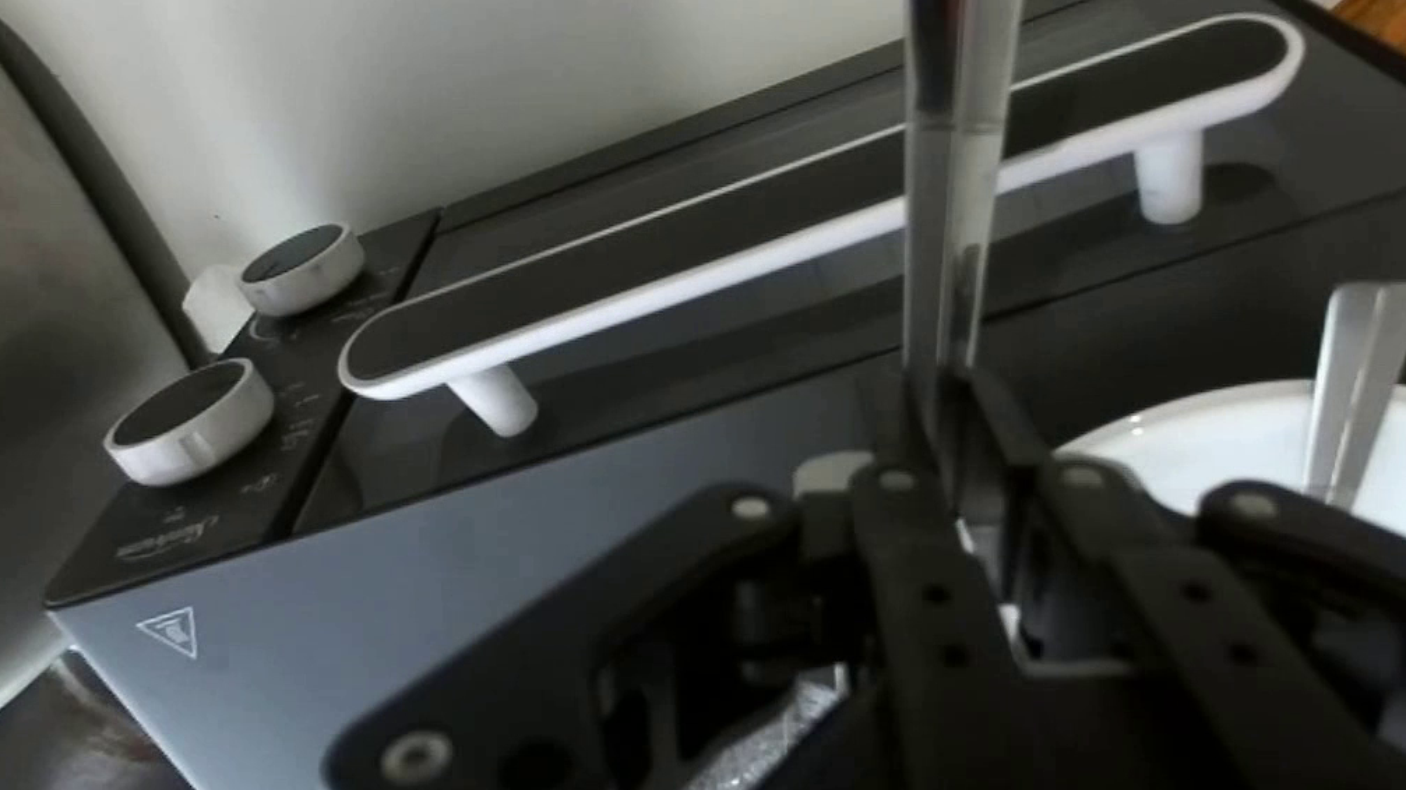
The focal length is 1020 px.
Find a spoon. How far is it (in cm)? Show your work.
Location: (1355, 399)
Endpoints: (1317, 375), (1390, 398)
Apparent size = sqrt((1390 - 1317)**2 + (398 - 375)**2) = 77 px
Physical size ~ 1.4 cm
Distance = focal length * physical size / apparent size = 1020 * 1.4 / 77 = 18.5 cm
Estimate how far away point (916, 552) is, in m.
0.106
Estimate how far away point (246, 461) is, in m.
0.274
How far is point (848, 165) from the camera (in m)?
0.209
